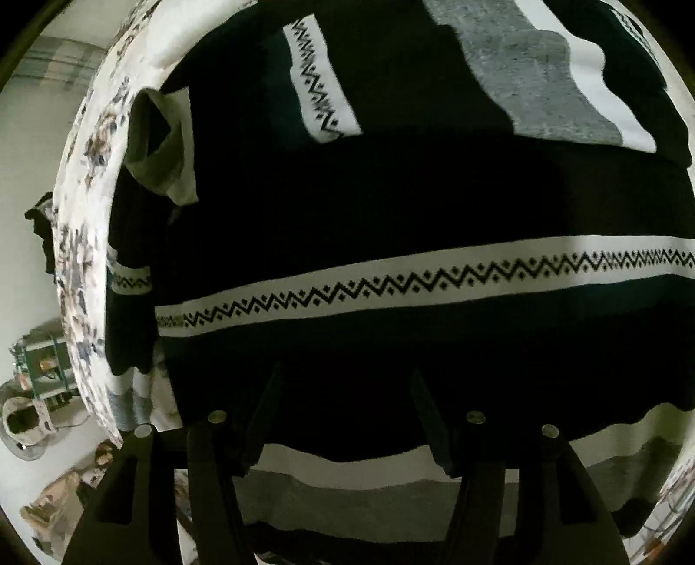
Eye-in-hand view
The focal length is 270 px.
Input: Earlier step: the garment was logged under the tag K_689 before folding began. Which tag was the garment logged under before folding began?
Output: K_689
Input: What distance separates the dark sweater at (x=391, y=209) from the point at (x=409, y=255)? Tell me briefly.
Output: Best guess: 2.3cm.
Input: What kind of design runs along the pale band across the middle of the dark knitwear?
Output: It has a dark zigzag line bordered by small diamond shapes.
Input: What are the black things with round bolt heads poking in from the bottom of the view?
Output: The gripper's fingers
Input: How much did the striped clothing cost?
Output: Can't tell from the photo
